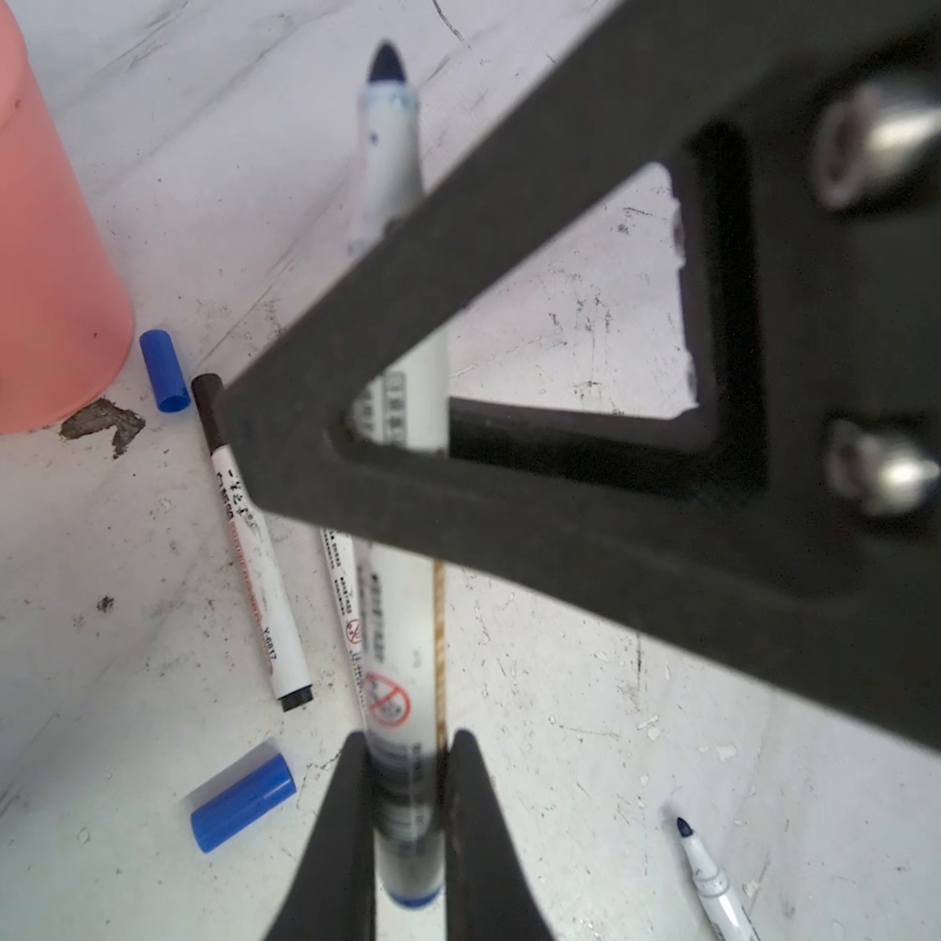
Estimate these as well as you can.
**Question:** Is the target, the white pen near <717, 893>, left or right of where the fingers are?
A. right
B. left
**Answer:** A. right

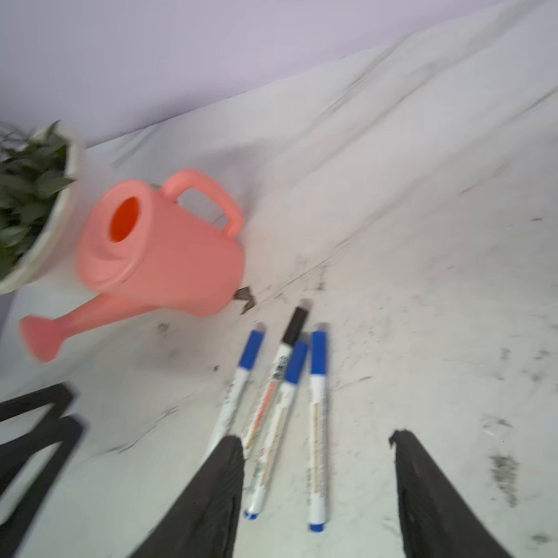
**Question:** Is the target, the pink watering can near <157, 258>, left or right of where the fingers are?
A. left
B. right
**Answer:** A. left

